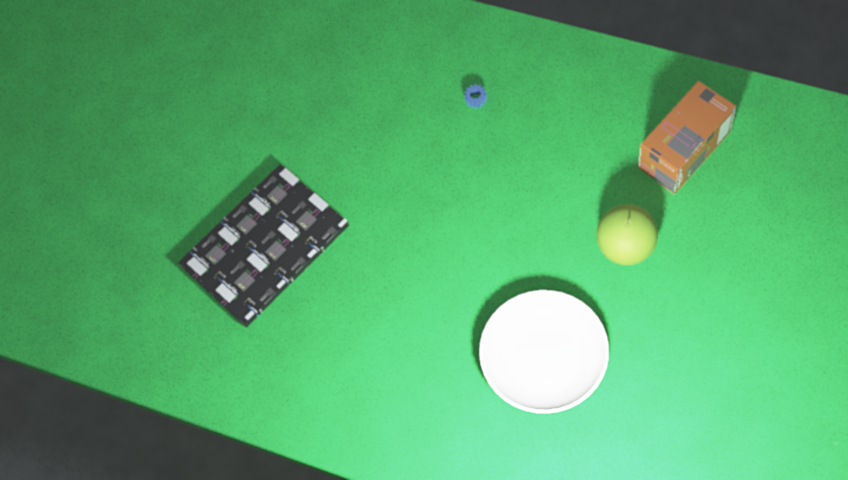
distance from camera to the gear near <475, 91> (m) ... 1.85
nearer to lens (the spot at <707, 52> / the spot at <250, 270>) ... spot at <250, 270>
straight-line distance the gear near <475, 91> to the spot at <250, 270> (m) ... 0.41
